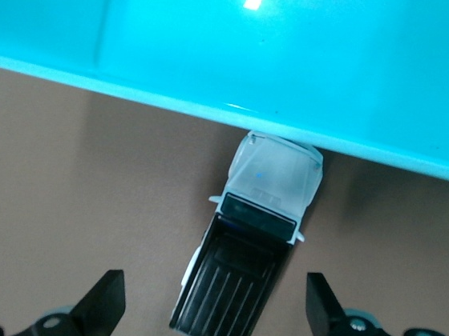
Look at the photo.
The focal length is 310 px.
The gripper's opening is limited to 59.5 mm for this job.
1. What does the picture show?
It shows a toy pickup truck on a brownish surface beside a bright blue plastic object, with black gripper fingers at the bottom edge.
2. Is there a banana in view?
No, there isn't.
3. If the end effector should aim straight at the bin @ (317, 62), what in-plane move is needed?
Before approaching the bin @ (317, 62), the arm must first move 60 mm to the right and 120 mm up.
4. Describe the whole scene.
A toy pickup truck with a pale cab and a black bed sits on a plain brownish surface, its front end up against a bright blue plastic object. The blue object fills the top of the view. Two black gripper fingers show at the bottom corners.
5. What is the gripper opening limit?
The gripper opening limit is 59.5 mm.
